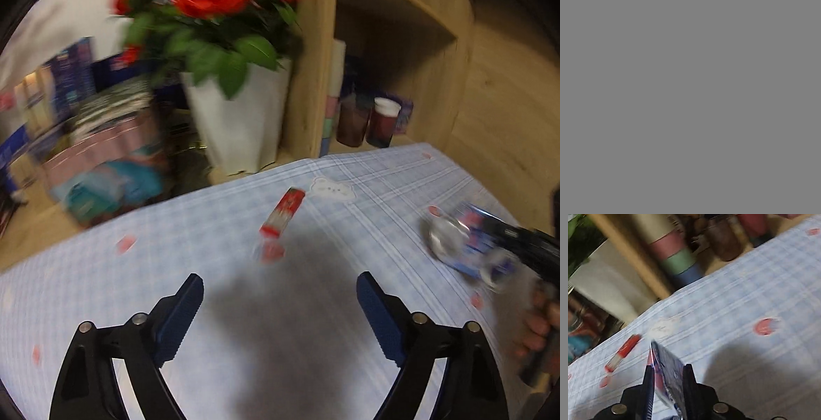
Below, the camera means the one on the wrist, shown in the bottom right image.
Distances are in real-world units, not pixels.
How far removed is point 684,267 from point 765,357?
273 mm

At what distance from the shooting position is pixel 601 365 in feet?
1.16

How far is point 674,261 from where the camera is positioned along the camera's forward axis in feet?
1.27

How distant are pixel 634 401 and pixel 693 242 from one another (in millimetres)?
507

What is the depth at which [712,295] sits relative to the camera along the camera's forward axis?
1.039 ft

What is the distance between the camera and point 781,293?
0.773 feet

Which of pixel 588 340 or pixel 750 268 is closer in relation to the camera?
pixel 750 268

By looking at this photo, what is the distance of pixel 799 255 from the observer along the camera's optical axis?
0.871 ft

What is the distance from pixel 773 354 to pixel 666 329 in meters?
0.19

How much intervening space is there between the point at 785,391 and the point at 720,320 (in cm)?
13.6

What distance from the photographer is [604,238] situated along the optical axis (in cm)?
34.5

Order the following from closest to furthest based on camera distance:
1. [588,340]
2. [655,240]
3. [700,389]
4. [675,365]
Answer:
1. [700,389]
2. [675,365]
3. [655,240]
4. [588,340]

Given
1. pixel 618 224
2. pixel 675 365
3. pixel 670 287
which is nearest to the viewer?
pixel 675 365

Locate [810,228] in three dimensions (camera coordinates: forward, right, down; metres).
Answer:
(0.296, 0.225, -0.165)

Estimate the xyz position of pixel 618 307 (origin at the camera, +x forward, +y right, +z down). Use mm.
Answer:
(417, -171, -21)

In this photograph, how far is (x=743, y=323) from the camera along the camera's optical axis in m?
0.24

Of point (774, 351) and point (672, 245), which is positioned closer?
point (774, 351)

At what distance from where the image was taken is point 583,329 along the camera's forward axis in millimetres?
443

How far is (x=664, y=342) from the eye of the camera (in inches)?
11.64

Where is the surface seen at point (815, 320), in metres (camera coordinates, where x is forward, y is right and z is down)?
(0.180, 0.129, 0.002)

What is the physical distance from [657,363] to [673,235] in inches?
12.05

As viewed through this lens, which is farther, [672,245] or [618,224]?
[672,245]

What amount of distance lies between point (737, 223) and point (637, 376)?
1.178 feet
